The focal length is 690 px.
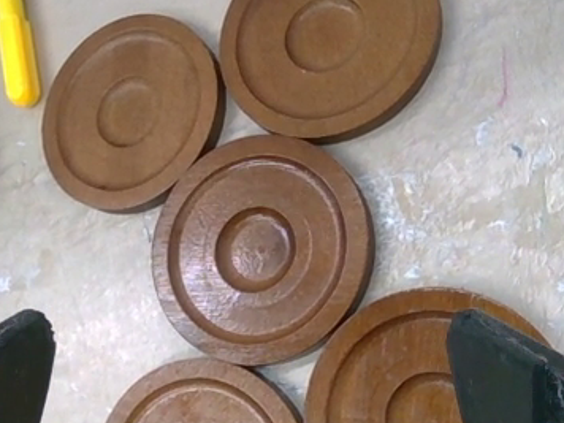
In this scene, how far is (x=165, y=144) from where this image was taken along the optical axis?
1.162 feet

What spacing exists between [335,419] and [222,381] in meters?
0.055

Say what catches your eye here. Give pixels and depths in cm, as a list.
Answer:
- small yellow screwdriver (11, 37): 40.2 cm

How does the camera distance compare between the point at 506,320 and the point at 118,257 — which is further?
the point at 118,257

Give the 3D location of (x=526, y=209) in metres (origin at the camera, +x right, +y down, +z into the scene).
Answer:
(0.102, 0.000, 0.293)

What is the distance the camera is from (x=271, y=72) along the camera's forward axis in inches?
13.49

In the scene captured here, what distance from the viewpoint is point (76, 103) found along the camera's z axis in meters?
0.382

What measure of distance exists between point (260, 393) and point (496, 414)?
0.633 ft

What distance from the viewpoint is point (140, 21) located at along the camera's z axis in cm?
37.6

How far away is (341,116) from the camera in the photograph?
12.64 inches

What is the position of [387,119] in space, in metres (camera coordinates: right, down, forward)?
(0.048, -0.042, 0.321)

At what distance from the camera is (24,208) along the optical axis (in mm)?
390

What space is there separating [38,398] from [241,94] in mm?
229

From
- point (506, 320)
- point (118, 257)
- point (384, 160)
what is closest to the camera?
point (506, 320)

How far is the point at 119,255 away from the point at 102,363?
57 millimetres

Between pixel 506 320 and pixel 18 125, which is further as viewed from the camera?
pixel 18 125

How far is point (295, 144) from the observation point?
326 mm

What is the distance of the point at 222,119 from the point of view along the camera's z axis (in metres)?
0.354
